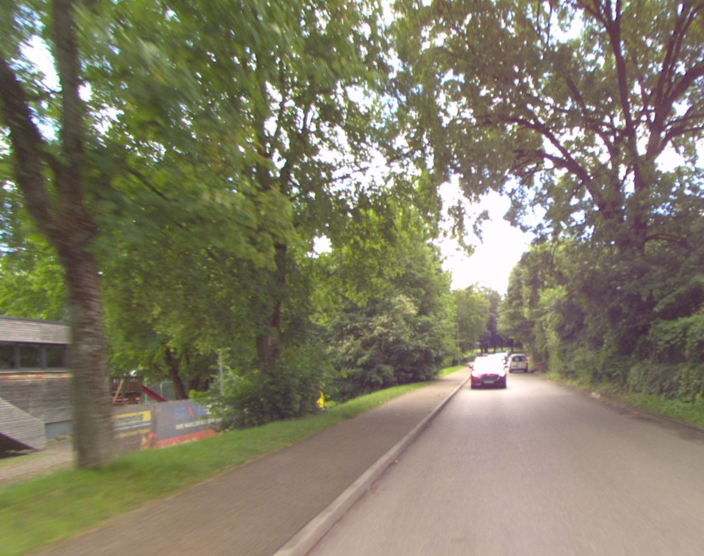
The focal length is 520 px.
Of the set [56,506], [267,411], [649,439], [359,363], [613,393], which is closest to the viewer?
[56,506]

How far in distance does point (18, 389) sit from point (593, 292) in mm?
20154

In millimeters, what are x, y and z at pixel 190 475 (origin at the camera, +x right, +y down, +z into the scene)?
(-2025, 2631, 7383)

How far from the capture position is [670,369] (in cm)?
1252

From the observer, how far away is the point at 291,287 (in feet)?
57.2

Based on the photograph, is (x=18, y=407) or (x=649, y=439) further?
(x=18, y=407)

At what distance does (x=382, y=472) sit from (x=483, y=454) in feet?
7.17

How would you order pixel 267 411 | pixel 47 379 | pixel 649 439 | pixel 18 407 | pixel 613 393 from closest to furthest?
pixel 649 439, pixel 267 411, pixel 613 393, pixel 18 407, pixel 47 379

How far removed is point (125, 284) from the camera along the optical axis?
13.1 m

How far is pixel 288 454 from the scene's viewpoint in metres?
9.22

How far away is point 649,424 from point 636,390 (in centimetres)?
490

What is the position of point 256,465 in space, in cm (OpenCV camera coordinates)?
(-136, 286, 827)

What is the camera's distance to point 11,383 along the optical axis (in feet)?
69.5

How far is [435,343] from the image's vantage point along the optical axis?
101ft

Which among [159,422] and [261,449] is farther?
[159,422]

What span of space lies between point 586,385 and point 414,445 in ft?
50.4

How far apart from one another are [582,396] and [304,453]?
14.0m

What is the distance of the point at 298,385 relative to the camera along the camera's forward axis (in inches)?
534

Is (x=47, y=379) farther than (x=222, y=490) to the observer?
Yes

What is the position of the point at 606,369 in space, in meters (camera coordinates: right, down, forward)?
(9.31, 3.18, 17.42)

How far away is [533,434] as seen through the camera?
1038 cm

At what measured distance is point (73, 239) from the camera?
747cm

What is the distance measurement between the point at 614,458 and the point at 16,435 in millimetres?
18916
